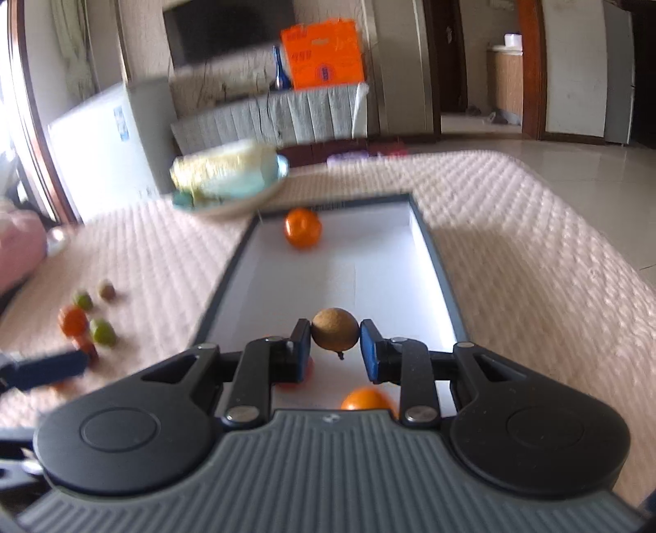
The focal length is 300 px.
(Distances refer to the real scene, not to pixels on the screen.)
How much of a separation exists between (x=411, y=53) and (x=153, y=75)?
1.890 metres

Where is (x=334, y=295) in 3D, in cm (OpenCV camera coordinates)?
(0.1, 3.8, 25.8)

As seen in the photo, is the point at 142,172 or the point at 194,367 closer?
the point at 194,367

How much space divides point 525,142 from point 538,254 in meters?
2.386

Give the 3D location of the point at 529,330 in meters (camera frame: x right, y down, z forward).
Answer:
(0.150, 0.060, 0.192)

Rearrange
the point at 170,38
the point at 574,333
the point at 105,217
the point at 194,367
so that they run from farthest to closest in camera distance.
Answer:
the point at 170,38 → the point at 105,217 → the point at 574,333 → the point at 194,367

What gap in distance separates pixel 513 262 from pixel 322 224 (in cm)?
20.3

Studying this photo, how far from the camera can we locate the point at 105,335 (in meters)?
0.231

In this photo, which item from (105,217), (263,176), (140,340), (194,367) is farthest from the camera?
(105,217)

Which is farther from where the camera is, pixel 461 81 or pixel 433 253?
pixel 461 81

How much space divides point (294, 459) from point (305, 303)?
214mm

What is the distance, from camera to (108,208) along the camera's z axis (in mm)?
1686

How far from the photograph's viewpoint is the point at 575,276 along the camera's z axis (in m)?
0.223

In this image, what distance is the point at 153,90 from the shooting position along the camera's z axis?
152.5cm

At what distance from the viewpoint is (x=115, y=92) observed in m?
1.231

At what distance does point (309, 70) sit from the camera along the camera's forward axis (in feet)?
4.806

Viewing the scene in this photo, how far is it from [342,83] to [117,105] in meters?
1.322

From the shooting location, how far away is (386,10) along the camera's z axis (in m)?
1.510

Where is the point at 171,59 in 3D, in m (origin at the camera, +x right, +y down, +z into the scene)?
(-1.188, -1.410, 1.668)

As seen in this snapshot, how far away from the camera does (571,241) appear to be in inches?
10.30

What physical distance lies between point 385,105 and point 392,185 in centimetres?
175.1

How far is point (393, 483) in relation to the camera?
37 mm

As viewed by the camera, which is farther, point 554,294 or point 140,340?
point 140,340
